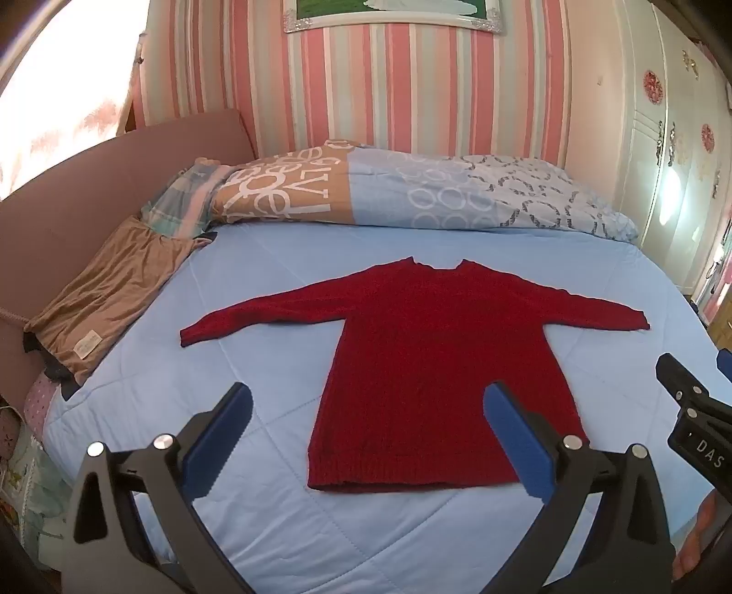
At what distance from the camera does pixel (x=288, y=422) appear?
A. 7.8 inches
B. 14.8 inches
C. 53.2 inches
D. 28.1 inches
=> B. 14.8 inches
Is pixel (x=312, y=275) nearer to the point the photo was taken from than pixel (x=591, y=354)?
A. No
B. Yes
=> A. No
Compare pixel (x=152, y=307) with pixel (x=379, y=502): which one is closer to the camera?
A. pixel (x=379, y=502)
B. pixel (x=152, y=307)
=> A. pixel (x=379, y=502)
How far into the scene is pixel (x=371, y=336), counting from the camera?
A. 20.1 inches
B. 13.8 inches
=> A. 20.1 inches
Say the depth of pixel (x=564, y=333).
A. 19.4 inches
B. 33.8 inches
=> A. 19.4 inches
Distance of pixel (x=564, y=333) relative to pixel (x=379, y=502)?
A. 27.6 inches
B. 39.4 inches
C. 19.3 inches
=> C. 19.3 inches
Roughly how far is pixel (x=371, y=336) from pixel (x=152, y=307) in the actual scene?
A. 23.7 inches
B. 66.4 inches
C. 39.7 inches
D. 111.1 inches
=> A. 23.7 inches
